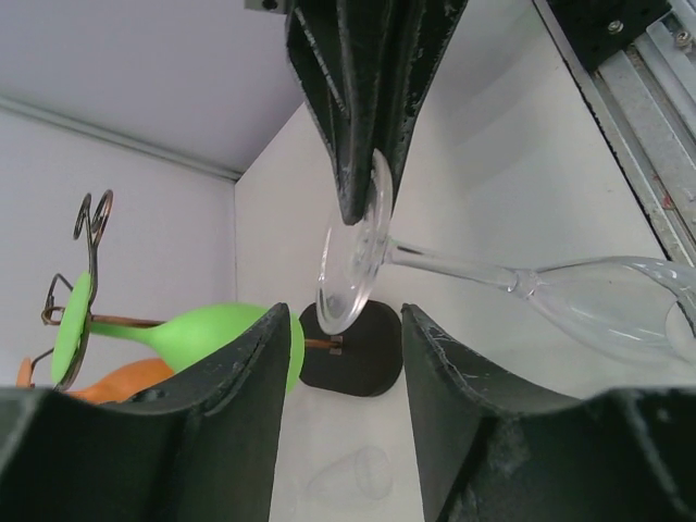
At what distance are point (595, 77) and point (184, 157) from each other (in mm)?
840

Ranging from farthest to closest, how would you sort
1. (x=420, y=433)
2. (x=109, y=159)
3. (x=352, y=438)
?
(x=109, y=159)
(x=352, y=438)
(x=420, y=433)

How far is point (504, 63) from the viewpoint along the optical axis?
1.506 feet

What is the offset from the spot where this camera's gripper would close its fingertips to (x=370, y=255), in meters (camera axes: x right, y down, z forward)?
(0.009, -0.021, -0.001)

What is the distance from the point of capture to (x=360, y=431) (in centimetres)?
52.7

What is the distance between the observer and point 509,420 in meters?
0.050

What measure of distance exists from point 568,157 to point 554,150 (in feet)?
0.054

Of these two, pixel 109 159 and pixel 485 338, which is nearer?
pixel 485 338

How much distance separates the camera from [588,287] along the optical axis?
348 millimetres

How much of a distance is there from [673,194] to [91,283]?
41.8cm

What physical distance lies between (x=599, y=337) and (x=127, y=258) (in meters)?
0.787

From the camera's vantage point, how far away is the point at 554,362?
14.18 inches

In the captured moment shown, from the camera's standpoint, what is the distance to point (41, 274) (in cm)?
70.2

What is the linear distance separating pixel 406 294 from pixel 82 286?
33.6cm

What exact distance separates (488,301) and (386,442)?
208 mm

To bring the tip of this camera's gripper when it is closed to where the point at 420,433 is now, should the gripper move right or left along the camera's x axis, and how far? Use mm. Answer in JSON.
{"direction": "right", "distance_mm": 21}

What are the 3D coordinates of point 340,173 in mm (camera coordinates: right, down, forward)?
(-4, -33, 156)

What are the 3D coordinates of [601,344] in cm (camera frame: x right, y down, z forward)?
(20.0, 6.6, 33.4)

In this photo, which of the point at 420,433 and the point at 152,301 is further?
the point at 152,301

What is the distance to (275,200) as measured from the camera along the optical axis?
0.830 meters

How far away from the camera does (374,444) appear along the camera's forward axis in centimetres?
50.5

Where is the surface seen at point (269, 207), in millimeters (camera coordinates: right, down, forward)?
(-164, -109, 847)

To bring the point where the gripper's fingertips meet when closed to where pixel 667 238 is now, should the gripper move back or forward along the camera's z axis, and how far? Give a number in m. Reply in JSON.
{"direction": "forward", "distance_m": 0.163}

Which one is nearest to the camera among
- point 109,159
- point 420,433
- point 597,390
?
point 420,433

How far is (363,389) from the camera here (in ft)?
1.686

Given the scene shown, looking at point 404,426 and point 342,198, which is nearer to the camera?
point 342,198

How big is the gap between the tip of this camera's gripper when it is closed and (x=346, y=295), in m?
0.010
